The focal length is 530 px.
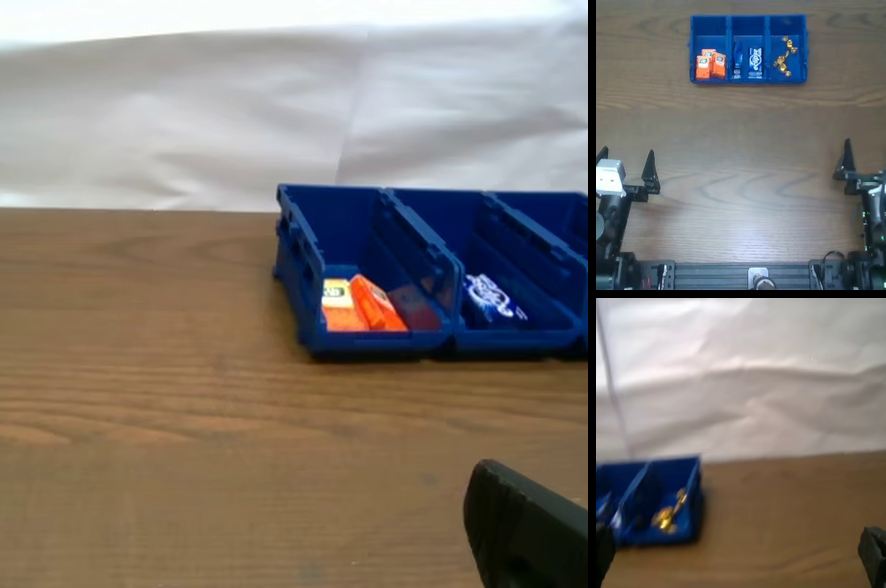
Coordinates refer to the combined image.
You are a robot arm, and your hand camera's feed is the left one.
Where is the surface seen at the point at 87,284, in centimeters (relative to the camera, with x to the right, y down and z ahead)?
(-18.5, -0.8, 45.3)

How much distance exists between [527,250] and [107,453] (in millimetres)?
367

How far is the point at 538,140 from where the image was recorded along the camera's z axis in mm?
655

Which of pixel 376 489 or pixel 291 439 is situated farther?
pixel 291 439

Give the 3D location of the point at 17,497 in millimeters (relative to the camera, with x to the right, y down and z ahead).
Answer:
(-150, 111, 265)

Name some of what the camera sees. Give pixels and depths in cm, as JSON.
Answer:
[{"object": "tray", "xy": [456, 229], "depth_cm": 54.6}, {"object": "white backdrop", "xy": [177, 113], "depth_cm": 55.3}]

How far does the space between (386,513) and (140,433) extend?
14.9 cm

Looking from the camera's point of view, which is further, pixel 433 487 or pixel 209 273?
pixel 209 273

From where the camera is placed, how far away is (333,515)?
11.66 inches

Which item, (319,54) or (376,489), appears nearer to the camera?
(376,489)

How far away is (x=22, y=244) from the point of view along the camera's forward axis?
498mm

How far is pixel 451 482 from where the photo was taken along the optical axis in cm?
33.0

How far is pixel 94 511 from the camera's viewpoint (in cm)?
26.7

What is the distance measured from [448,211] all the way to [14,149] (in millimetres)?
458

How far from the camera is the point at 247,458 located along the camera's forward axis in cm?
31.9

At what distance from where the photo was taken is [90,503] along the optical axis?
0.27 metres

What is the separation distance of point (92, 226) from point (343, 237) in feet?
0.88

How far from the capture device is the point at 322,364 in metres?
0.41
